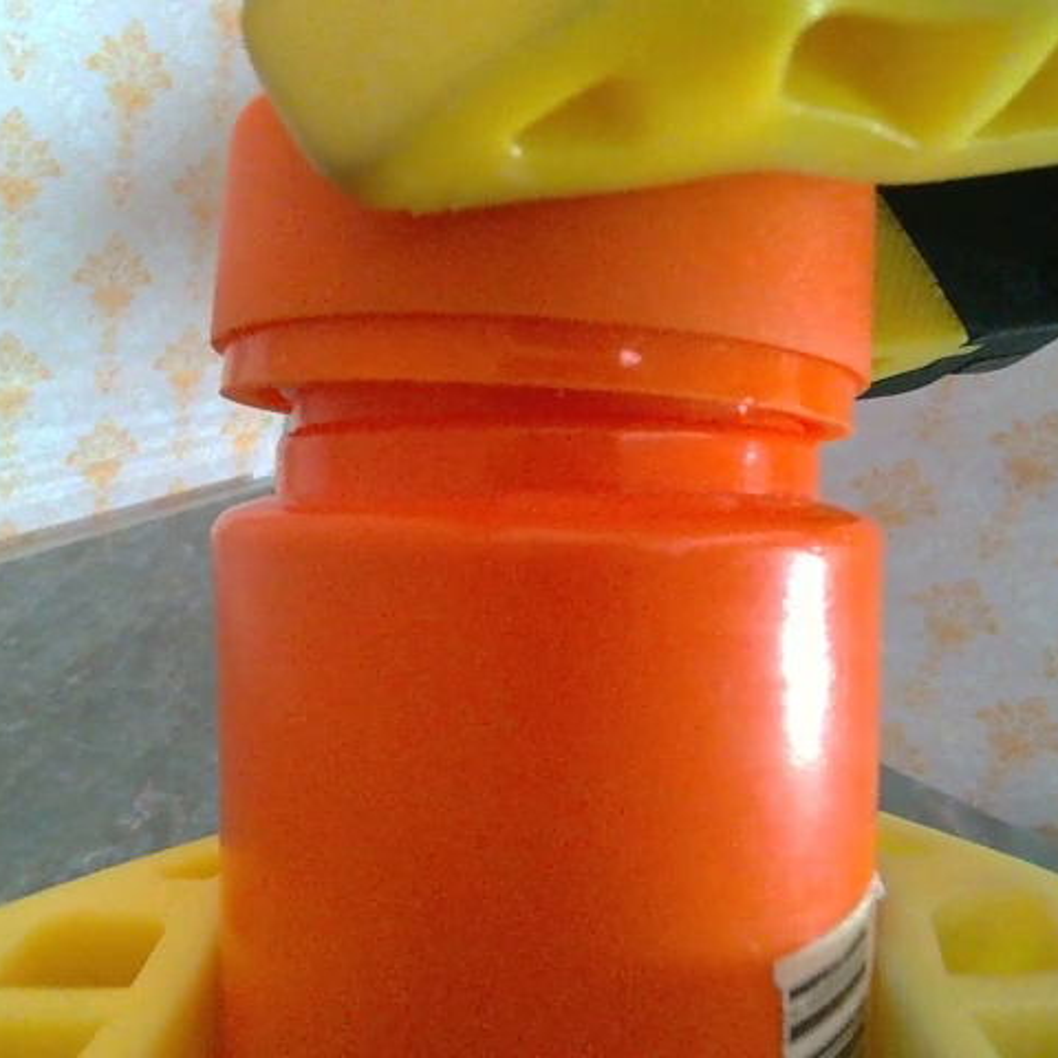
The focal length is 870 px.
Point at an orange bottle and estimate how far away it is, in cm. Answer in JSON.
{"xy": [549, 611], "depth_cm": 5.0}
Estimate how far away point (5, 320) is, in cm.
51.1
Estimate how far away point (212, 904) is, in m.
0.070
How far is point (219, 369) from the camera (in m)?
0.685
